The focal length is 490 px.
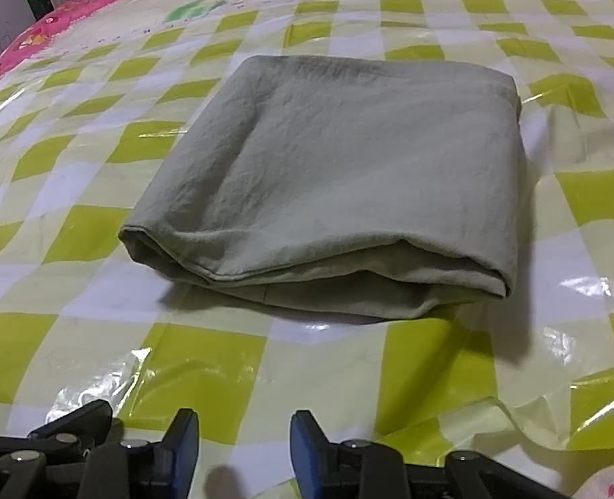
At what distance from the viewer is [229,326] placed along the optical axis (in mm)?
221

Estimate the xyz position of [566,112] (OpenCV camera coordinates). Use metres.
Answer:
(0.172, -0.092, 0.287)

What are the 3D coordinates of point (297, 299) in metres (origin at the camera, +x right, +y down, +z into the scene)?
(-0.004, 0.022, 0.220)

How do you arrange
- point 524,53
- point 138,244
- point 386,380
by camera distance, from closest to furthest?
point 386,380, point 138,244, point 524,53

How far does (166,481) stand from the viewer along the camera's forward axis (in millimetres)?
84

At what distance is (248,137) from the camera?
11.34 inches

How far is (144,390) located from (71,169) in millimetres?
248

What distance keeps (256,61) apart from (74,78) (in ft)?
1.182

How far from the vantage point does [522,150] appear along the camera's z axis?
0.242m

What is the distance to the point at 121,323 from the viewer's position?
8.75 inches

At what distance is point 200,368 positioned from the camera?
0.201 meters

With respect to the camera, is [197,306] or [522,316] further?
[197,306]

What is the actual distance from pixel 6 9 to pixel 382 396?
2717 mm

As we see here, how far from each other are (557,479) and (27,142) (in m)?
0.509

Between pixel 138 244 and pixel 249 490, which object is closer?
pixel 249 490

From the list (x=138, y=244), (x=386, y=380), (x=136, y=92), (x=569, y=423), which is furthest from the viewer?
(x=136, y=92)

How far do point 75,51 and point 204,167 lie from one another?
25.10 inches

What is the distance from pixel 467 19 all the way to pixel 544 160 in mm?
336

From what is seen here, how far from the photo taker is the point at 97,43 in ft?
2.350

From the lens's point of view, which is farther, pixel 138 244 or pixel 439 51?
pixel 439 51

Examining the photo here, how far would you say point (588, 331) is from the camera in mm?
183

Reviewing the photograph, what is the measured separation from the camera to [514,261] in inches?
7.00

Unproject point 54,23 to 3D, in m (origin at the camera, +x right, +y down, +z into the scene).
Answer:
(-0.652, -0.631, 1.120)
